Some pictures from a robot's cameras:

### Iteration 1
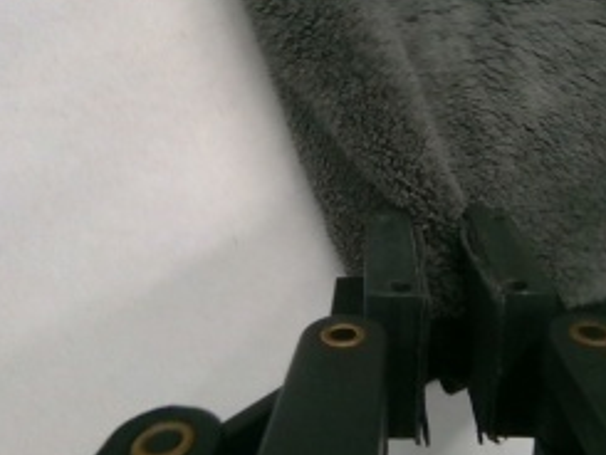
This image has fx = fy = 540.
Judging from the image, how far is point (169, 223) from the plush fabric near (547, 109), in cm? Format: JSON {"value_cm": 9.7}
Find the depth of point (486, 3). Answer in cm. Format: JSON {"value_cm": 14.4}

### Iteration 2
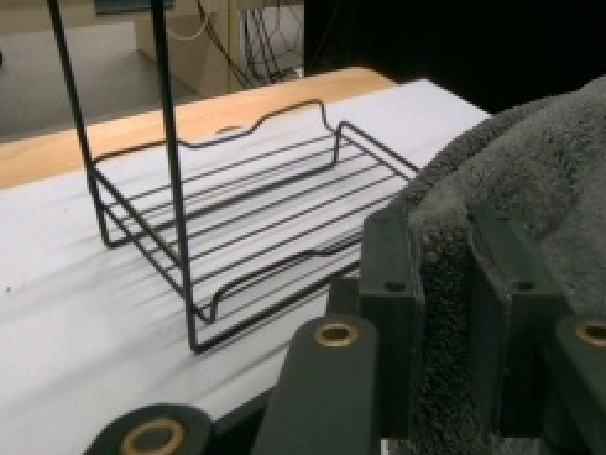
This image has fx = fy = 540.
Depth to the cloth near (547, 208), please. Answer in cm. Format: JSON {"value_cm": 12.1}
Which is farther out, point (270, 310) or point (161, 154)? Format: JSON {"value": "point (161, 154)"}
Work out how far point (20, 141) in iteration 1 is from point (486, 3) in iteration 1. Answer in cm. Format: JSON {"value_cm": 12.1}
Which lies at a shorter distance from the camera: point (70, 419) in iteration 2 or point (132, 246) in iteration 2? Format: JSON {"value": "point (70, 419) in iteration 2"}
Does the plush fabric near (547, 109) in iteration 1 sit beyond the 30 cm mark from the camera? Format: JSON {"value": false}
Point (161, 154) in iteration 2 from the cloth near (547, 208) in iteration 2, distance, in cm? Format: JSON {"value_cm": 38.7}
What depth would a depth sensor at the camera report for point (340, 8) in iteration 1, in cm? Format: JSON {"value_cm": 12.3}
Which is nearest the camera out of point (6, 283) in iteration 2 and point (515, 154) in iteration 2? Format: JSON {"value": "point (515, 154) in iteration 2"}
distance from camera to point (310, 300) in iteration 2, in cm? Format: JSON {"value_cm": 34.3}
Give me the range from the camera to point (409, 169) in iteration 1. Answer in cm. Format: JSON {"value_cm": 10.9}
